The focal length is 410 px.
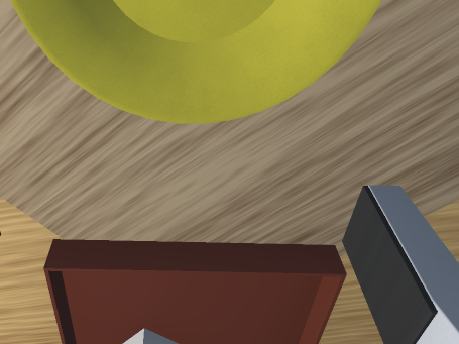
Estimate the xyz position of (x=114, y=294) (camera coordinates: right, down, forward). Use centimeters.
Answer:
(-8.2, 8.6, 29.0)

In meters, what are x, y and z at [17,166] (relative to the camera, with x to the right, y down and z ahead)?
(-0.118, -0.003, 0.217)

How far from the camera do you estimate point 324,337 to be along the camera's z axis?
351 mm

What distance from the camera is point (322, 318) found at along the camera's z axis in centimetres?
29.7

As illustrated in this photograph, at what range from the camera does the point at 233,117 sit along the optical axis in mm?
188

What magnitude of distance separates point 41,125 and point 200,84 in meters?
0.088

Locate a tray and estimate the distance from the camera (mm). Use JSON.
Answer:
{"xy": [194, 309], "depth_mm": 308}

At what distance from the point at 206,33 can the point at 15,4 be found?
0.079 metres

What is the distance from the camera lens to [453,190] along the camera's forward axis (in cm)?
26.0

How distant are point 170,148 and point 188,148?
1.0 cm

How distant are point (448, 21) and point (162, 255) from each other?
193 millimetres

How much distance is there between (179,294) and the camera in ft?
0.972

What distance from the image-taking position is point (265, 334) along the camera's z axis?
13.22 inches

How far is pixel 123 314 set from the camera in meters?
0.306

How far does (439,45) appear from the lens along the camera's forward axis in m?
0.200
